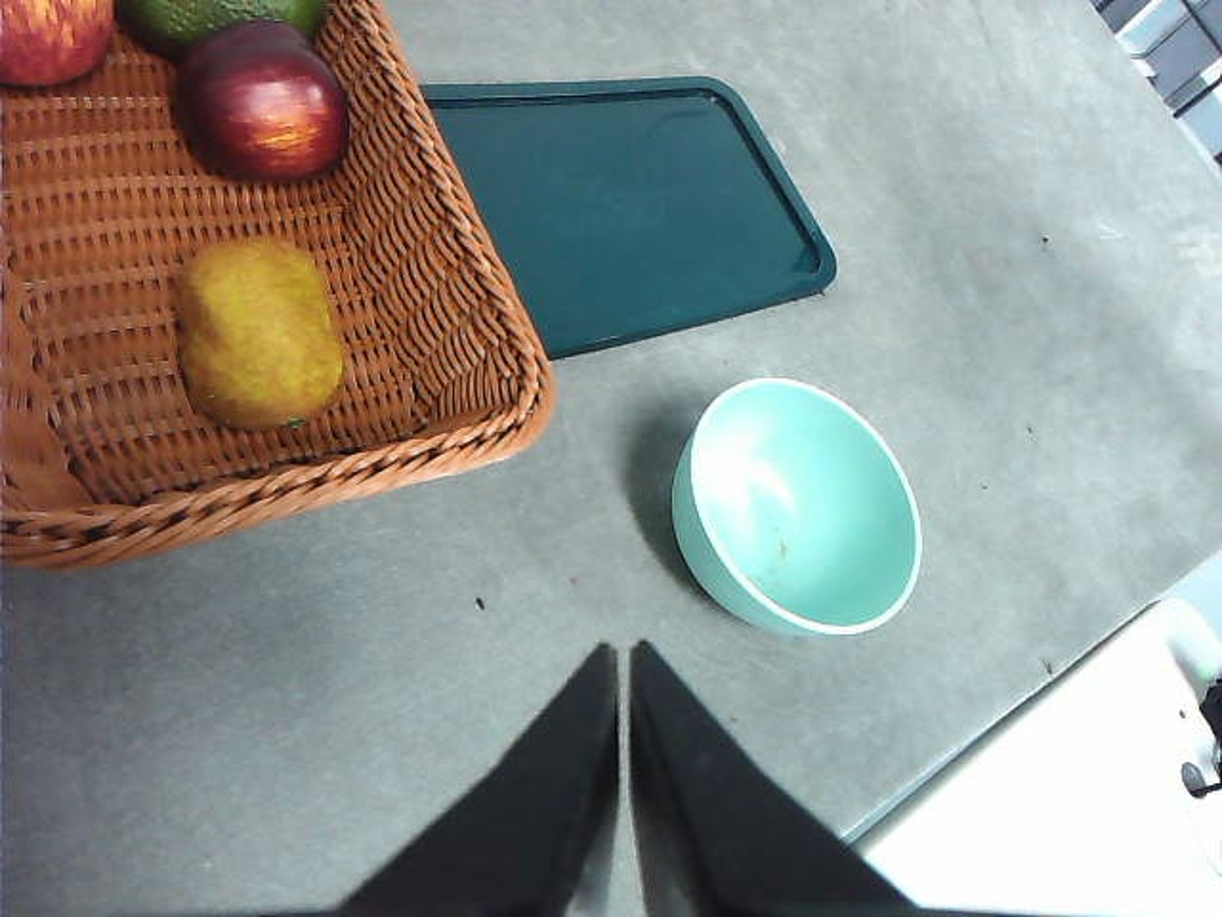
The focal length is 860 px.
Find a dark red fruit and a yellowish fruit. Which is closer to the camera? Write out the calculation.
Dark red fruit: at (264, 98), depth ≈ 33.4 cm
Yellowish fruit: at (260, 335), depth ≈ 29.4 cm
Comparison: 29.4 < 33.4
Closer: yellowish fruit
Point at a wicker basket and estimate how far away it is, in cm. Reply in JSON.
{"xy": [115, 480], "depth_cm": 30.2}
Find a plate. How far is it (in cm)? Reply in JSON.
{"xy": [621, 201], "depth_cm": 48.3}
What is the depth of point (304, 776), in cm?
29.8
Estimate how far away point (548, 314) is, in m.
0.425
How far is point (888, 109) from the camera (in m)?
0.655
